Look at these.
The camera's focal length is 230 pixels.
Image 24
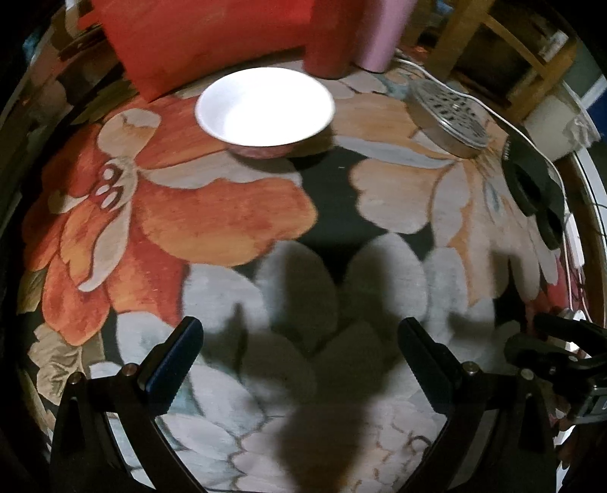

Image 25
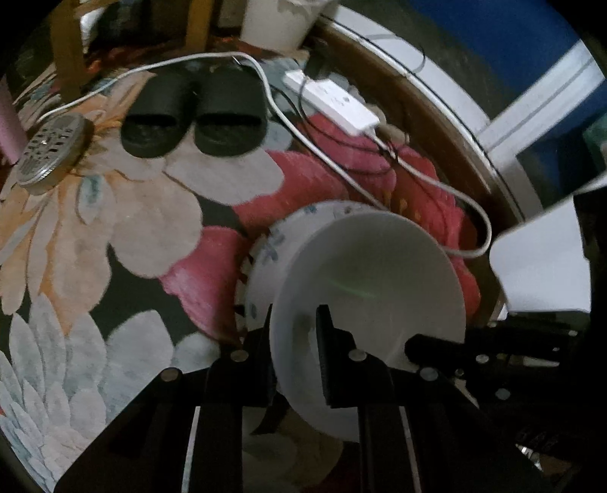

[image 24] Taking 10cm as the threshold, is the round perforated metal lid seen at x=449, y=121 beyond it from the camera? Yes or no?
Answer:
Yes
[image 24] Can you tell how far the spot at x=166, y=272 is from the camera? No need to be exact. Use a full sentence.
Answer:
Seen from the camera, the spot at x=166, y=272 lies at a depth of 17cm.
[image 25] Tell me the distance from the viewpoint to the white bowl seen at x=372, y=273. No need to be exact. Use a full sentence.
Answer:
The white bowl seen at x=372, y=273 is at a depth of 14cm.
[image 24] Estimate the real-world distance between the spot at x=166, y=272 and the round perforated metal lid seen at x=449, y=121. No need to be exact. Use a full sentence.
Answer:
The real-world distance between the spot at x=166, y=272 and the round perforated metal lid seen at x=449, y=121 is approximately 35cm.
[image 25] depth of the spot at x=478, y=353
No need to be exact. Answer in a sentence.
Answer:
The camera's distance to the spot at x=478, y=353 comes out to 8cm.
